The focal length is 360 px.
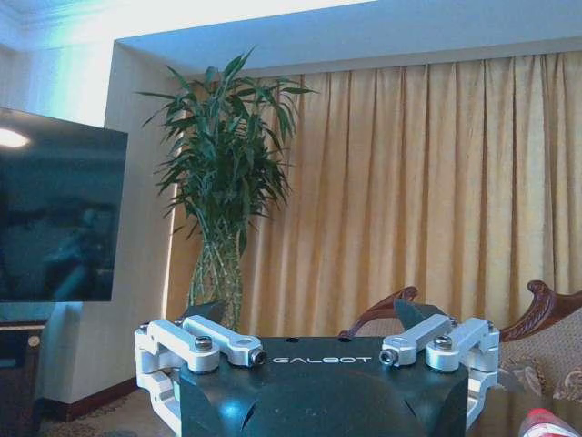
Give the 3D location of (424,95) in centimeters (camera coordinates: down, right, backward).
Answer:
(-85.1, 87.4, -237.5)

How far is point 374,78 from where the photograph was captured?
2.49 m

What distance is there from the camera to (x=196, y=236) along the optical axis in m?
2.71

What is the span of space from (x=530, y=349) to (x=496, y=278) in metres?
0.62

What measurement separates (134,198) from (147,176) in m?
0.21

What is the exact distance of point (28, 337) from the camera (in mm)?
1613

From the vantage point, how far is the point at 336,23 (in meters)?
1.92

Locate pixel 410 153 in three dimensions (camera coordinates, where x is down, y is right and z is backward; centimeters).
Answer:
(-45.9, 77.7, -236.1)

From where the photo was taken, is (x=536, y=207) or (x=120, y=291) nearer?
(x=536, y=207)

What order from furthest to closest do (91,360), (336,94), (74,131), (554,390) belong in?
(336,94) > (91,360) > (74,131) > (554,390)

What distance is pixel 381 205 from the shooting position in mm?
2385

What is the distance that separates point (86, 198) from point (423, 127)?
2070mm

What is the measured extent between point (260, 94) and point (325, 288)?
132.0cm

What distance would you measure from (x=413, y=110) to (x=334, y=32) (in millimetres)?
762

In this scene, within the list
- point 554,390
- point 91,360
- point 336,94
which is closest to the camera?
point 554,390

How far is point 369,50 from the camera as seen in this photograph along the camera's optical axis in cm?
218.9

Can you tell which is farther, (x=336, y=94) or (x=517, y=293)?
(x=336, y=94)

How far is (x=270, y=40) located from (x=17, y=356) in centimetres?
207.9

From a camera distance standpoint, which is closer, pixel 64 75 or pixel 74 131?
pixel 74 131

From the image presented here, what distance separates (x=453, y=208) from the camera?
2.24m

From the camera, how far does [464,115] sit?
229.2cm

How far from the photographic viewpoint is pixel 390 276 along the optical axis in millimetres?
2306

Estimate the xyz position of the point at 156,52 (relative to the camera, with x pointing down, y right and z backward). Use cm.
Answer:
(-110.9, -88.6, -231.3)
